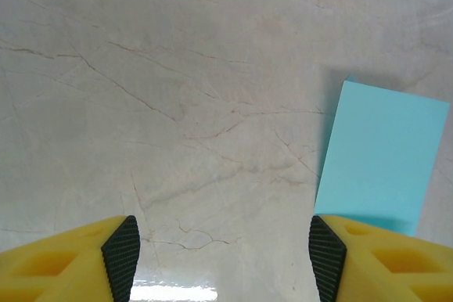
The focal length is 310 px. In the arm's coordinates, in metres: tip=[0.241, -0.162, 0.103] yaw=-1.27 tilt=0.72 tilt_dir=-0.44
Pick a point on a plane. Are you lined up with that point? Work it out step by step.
Plane: at (382, 157)
Going straight down, the gripper lands at: (142, 188)
Gap right in the picture ≈ 0.174 m
Gap up in the picture ≈ 0.010 m
Picture right, in the arm's axes = (cos(yaw), sin(yaw)) = (cos(-1.27), sin(-1.27)) = (0.296, -0.955)
Picture up, in the arm's axes = (-sin(yaw), cos(yaw)) = (0.955, 0.296)
Move = gap right × picture right + gap up × picture up = 0.174 × (0.296, -0.955) + 0.010 × (0.955, 0.296) = (0.061, -0.163) m
New position = tip + move = (0.241, -0.162) + (0.061, -0.163) = (0.302, -0.325) m
Length of the move = √(0.061² + (-0.163)²) = 0.174 m
Lined up (within 0.02 m)? 0.174 ≥ 0.02, so no
